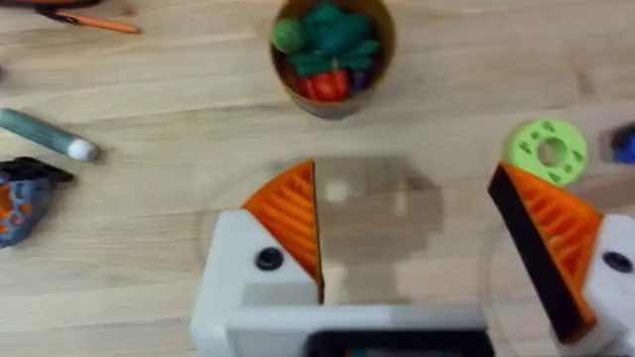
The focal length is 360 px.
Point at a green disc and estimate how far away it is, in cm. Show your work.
Position in the image: (548, 153)
Edge pixels: (515, 131), (585, 165)
Apparent size = sqrt((585 - 515)**2 + (165 - 131)**2) = 78 px
Physical size ~ 9.8 cm
Depth = focal length * physical size / apparent size = 360 * 9.8 / 78 = 45.2 cm
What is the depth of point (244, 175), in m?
0.499
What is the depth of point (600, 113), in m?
0.496
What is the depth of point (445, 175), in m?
0.486
